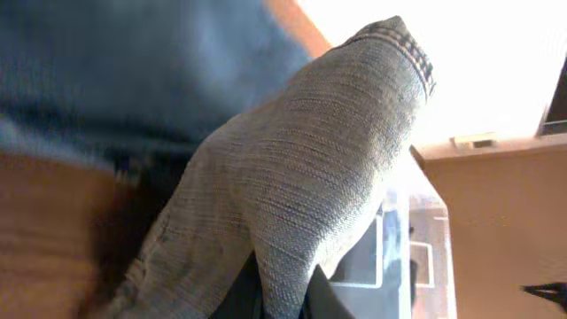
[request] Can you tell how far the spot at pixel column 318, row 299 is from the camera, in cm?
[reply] 6.2 cm
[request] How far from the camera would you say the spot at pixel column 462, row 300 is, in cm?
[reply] 104.1 cm
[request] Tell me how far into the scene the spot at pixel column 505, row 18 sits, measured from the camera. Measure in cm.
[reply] 50.2 cm
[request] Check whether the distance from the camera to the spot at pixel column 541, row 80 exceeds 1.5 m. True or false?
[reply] False
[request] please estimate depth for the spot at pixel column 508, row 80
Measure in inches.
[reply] 26.6 in
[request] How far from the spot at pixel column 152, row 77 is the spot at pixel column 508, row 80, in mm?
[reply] 800 mm
